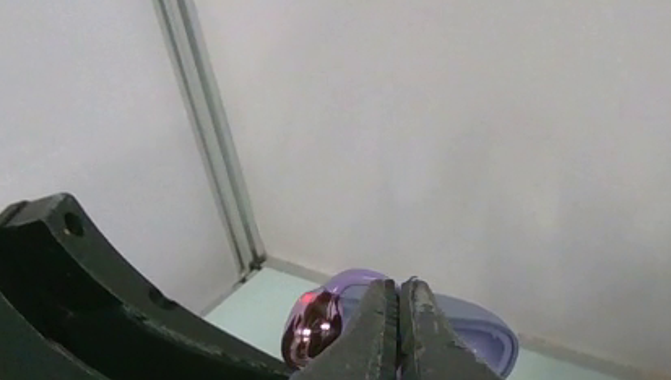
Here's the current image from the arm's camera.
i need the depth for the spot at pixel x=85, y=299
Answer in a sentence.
By my estimate, the spot at pixel x=85, y=299 is 189 mm from the camera.
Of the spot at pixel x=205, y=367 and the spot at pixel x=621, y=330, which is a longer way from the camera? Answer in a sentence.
Measured from the camera, the farther of the spot at pixel x=205, y=367 and the spot at pixel x=621, y=330 is the spot at pixel x=621, y=330.
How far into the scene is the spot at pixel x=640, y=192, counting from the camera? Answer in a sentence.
The spot at pixel x=640, y=192 has a depth from the camera of 563 mm.
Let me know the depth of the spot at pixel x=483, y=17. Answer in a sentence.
Along the camera's viewing axis, the spot at pixel x=483, y=17 is 581 mm out.
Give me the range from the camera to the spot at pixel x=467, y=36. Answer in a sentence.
Measured from the camera, the spot at pixel x=467, y=36 is 600 mm away.
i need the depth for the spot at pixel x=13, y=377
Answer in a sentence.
The depth of the spot at pixel x=13, y=377 is 148 mm.
